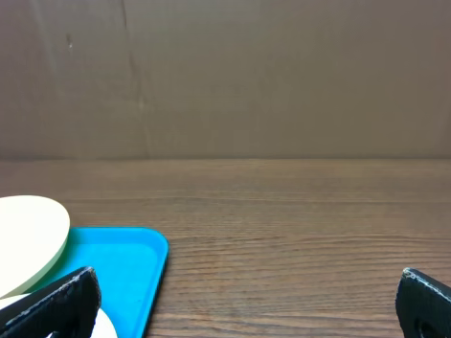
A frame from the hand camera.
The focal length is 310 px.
<question>How far should the hand move laterally to line up with the tray @ 124,252? No need to be exact.</question>
<answer>146 millimetres left.</answer>
<question>Where's the white plate @ 5,234 relative to the claw, left or right?</question>
<answer>Left.</answer>
